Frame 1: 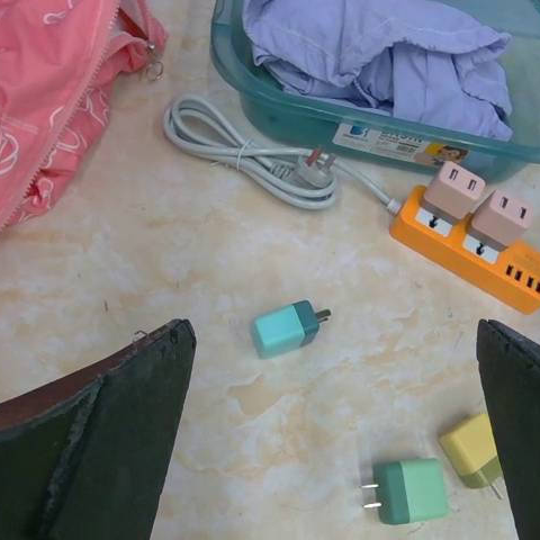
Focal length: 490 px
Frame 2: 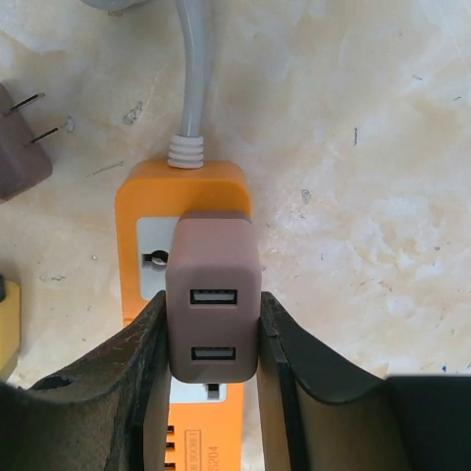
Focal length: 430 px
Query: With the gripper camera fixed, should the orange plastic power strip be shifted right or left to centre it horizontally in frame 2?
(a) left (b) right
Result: (b)
